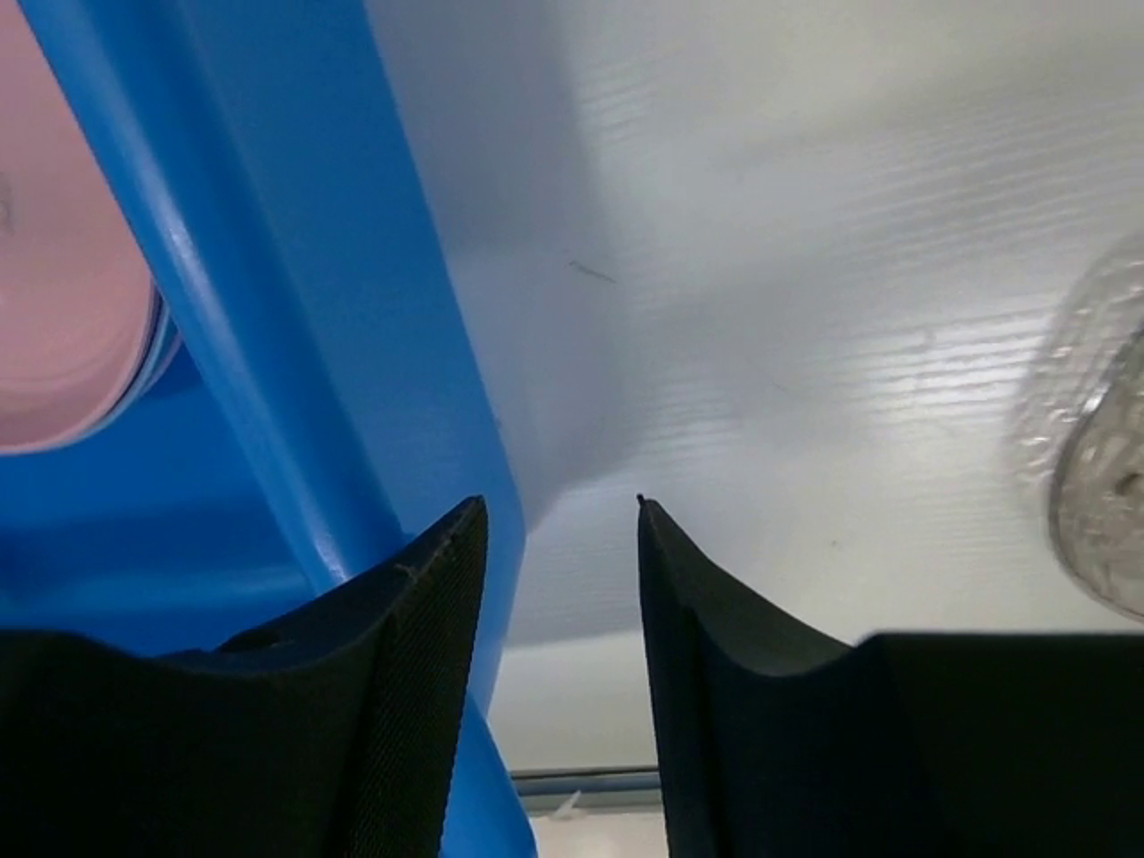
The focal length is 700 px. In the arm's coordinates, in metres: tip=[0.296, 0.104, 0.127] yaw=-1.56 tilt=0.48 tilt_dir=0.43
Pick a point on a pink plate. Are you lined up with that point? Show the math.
Pink plate: pixel (77, 294)
Where the gripper would land: (642, 342)
Error right in the picture ≈ -0.198 m
Error up in the picture ≈ 0.017 m
Picture right, in the arm's axes = (cos(yaw), sin(yaw)) = (cos(-1.56), sin(-1.56)) = (0.011, -1.000)
Picture up, in the arm's axes = (-sin(yaw), cos(yaw)) = (1.000, 0.011)
Move = error right × picture right + error up × picture up = -0.198 × (0.011, -1.000) + 0.017 × (1.000, 0.011) = (0.015, 0.198) m
New position = tip + move = (0.296, 0.104) + (0.015, 0.198) = (0.311, 0.302) m
Distance to move = √(0.015² + 0.198²) = 0.199 m
Lined up (within 0.02 m)? 0.199 ≥ 0.02, so no
